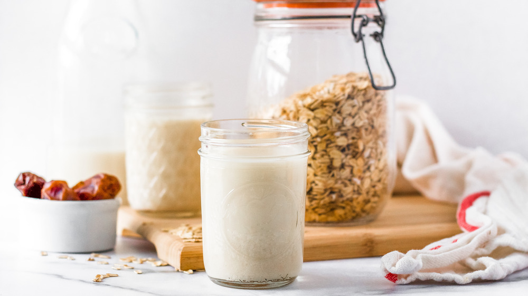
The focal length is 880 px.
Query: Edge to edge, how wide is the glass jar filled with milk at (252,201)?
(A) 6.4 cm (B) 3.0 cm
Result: A
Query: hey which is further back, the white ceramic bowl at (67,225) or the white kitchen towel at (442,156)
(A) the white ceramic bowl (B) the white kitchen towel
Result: B
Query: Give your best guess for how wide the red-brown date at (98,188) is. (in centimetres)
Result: 1.8 cm
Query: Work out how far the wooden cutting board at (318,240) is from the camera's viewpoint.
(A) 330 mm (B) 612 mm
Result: B
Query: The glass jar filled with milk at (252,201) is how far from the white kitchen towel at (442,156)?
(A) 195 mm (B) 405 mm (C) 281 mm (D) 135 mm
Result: C
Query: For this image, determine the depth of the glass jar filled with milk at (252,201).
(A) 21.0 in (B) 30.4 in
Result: A
